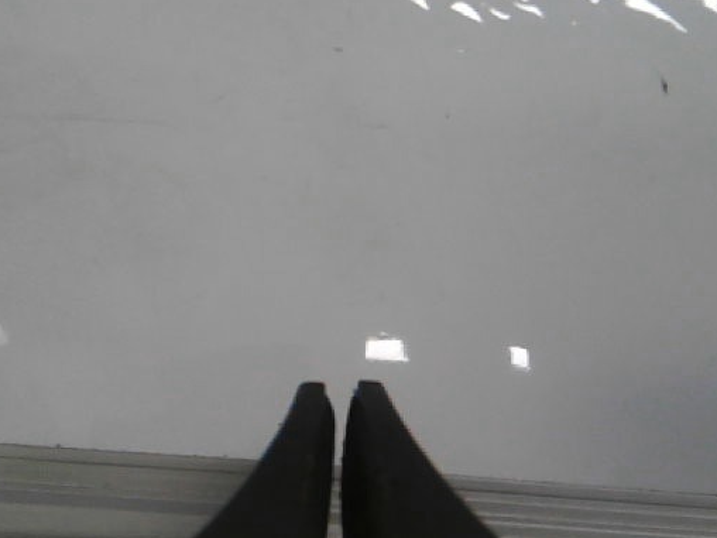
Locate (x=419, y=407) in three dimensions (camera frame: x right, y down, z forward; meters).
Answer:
(0.014, 0.032, 0.165)

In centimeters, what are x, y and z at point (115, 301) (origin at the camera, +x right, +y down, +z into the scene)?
(-5.7, 0.8, 16.2)

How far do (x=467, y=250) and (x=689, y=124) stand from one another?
62mm

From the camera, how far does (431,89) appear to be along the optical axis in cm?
16.7

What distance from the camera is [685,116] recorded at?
169mm

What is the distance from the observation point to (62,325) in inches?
6.34

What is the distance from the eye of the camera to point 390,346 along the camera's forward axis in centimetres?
16.6

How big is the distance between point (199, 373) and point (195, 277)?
22mm

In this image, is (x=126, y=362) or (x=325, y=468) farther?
(x=126, y=362)

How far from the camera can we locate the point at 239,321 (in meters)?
0.16

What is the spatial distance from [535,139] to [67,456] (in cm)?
12.8

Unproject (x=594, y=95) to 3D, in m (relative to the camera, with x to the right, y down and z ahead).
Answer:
(0.057, -0.042, 0.168)

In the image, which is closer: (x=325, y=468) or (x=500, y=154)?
(x=325, y=468)

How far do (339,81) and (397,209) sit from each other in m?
0.03

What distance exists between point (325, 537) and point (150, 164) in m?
0.11

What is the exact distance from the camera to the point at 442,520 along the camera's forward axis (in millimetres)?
77

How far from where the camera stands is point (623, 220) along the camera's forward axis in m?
0.17

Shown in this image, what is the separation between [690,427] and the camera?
0.551 feet

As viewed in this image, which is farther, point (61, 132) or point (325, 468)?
point (61, 132)

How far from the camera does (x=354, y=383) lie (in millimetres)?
165

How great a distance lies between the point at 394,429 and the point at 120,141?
0.10 metres
